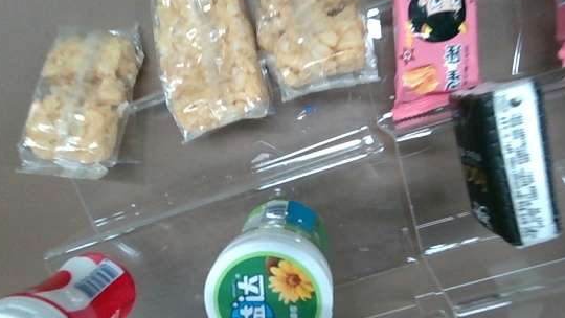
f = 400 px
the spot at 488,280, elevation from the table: 0 centimeters.
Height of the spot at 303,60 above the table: 5 centimeters.
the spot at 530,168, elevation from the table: 14 centimeters.
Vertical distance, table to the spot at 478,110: 13 centimeters.
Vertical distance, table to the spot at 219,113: 5 centimeters.
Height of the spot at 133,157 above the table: 0 centimeters.
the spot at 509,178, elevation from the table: 14 centimeters.
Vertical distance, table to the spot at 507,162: 14 centimeters.
